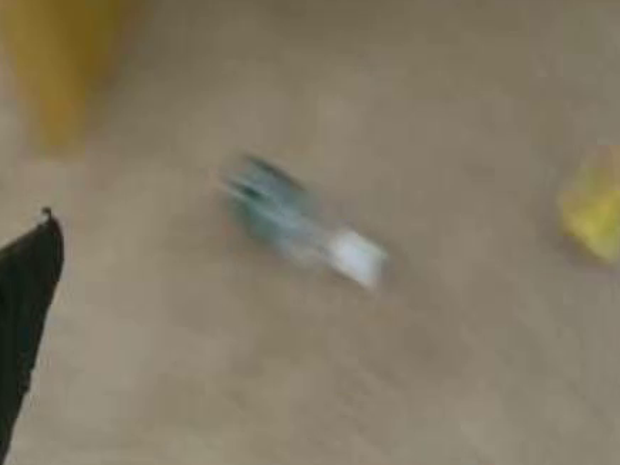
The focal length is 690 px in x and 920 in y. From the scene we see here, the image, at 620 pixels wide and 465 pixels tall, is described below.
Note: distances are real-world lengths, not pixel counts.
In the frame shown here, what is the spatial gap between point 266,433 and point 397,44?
0.409 m

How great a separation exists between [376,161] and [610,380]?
0.954ft

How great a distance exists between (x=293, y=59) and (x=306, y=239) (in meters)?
0.271

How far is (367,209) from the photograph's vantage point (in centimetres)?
67.9

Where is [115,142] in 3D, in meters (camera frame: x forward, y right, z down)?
(0.862, -0.249, -0.086)

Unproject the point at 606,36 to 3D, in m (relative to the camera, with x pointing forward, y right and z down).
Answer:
(0.724, 0.314, -0.156)

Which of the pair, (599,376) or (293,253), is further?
(293,253)

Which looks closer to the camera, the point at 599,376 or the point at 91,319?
the point at 599,376

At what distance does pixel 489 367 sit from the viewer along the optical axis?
1.796 feet

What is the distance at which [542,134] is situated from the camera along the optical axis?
0.673 meters

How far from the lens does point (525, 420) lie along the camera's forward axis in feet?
1.691

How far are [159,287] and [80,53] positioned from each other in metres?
0.376

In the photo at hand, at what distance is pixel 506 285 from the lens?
23.11 inches

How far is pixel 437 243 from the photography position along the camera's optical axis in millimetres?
631

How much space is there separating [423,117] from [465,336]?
22.8 centimetres

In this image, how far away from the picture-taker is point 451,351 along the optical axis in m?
0.565

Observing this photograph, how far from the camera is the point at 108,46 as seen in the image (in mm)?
1009

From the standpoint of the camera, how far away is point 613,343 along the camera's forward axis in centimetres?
53.0

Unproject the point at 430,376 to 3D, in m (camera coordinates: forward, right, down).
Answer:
(0.557, 0.098, 0.089)

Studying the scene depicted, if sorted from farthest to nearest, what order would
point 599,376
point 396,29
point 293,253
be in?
1. point 396,29
2. point 293,253
3. point 599,376

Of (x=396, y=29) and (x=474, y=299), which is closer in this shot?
(x=474, y=299)

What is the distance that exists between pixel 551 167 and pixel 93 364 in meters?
0.465

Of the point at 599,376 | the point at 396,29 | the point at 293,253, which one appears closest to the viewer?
the point at 599,376
